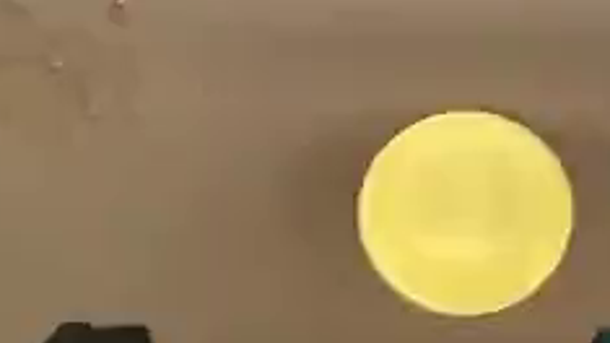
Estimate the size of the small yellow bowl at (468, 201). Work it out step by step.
Physical span ≈ 11.9 cm
Edge pixels: (359, 214), (572, 214)
Span in the image = 572 - 359 = 213 px
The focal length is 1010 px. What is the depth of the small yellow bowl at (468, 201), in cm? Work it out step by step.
Distance = focal length × physical span / span in the image = 1010 × 11.9 / 213 = 56.4 cm
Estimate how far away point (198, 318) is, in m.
0.622
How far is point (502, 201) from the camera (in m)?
0.572
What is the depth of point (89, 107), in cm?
60.1
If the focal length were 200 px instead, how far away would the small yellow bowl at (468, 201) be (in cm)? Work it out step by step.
Distance = focal length × physical span / span in the image = 200 × 11.9 / 213 = 11.2 cm
